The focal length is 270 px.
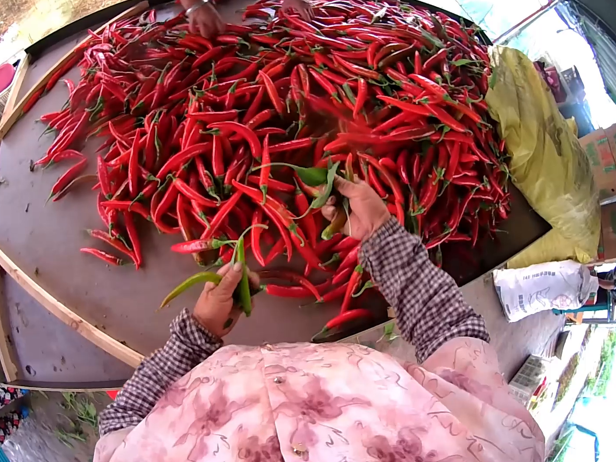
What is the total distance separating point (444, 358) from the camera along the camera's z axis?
250 mm

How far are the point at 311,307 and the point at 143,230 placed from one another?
0.372 m

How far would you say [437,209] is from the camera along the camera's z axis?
1.806 feet

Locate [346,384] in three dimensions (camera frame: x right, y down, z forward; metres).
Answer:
(0.038, 0.141, 0.219)

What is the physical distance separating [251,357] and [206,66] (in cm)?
65.5

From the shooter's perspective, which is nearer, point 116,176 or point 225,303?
point 225,303

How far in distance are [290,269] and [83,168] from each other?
1.736 feet

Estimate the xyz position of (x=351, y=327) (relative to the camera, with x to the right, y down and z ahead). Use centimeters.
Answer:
(9.1, 20.0, 53.0)

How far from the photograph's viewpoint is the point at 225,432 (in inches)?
6.75

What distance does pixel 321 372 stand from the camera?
9.44 inches

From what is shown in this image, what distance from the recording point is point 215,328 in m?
0.344

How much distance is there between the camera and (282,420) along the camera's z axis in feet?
0.571

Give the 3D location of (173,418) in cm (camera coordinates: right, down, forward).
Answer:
(-13.7, 19.7, 20.4)

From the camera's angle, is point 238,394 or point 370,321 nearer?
point 238,394

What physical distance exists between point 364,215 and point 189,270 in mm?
342

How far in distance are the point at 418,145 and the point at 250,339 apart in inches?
22.25

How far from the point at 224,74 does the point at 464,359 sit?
72.9 centimetres

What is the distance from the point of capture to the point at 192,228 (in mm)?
489

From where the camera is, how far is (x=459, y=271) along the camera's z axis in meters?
0.609

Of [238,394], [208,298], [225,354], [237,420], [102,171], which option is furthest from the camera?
[102,171]

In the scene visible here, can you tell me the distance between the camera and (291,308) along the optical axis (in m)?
0.519

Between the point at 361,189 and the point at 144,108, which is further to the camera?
the point at 144,108

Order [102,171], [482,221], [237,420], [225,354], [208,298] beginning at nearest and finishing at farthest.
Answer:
[237,420] → [225,354] → [208,298] → [102,171] → [482,221]
